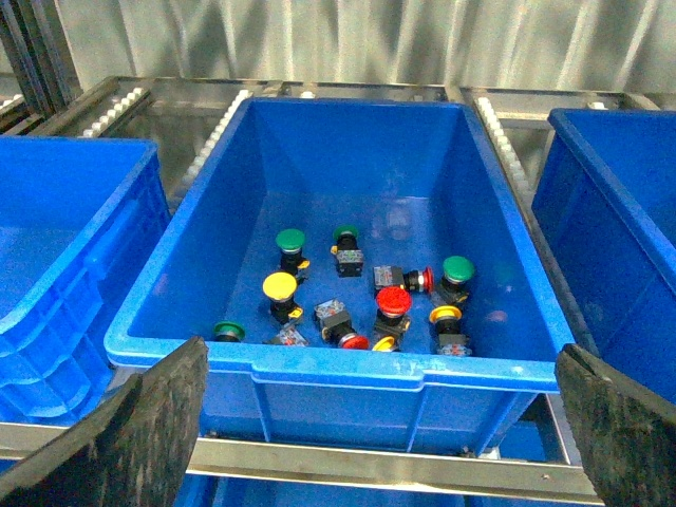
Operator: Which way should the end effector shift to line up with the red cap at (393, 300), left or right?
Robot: Right.
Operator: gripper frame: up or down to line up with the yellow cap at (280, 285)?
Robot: Down.
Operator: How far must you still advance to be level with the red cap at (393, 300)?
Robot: 326mm.
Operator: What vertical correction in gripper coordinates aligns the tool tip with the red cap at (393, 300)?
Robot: Down 220mm.
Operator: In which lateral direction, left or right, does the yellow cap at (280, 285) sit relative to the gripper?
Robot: Left.
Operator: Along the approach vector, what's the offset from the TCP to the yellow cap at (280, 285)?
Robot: 357mm.
